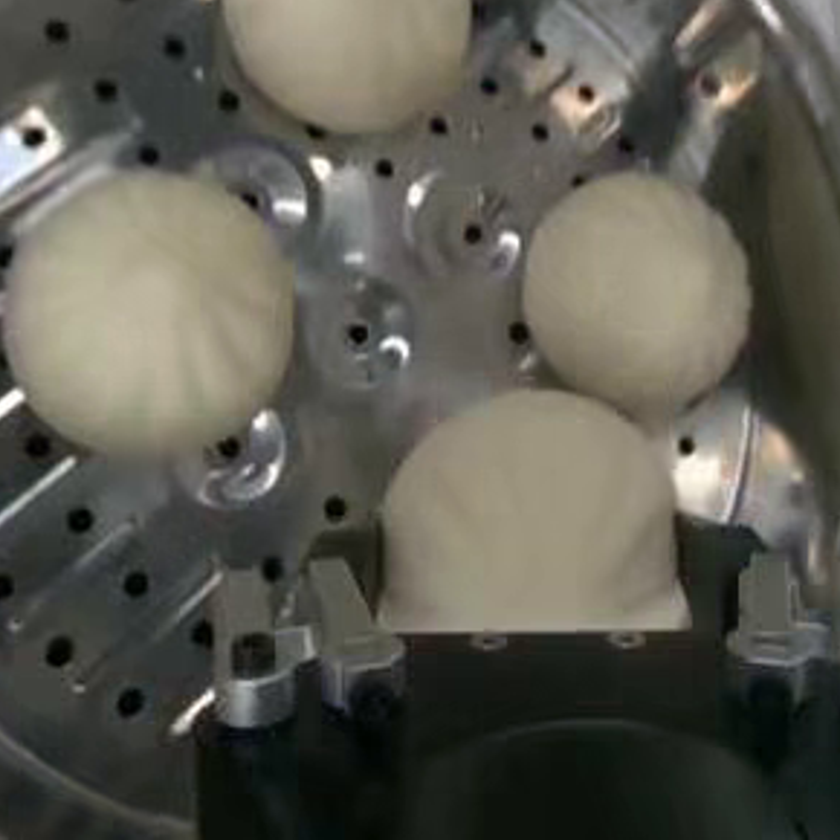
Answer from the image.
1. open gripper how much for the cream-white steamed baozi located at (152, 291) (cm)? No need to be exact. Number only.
7
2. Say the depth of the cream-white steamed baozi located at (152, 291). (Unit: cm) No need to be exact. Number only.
23
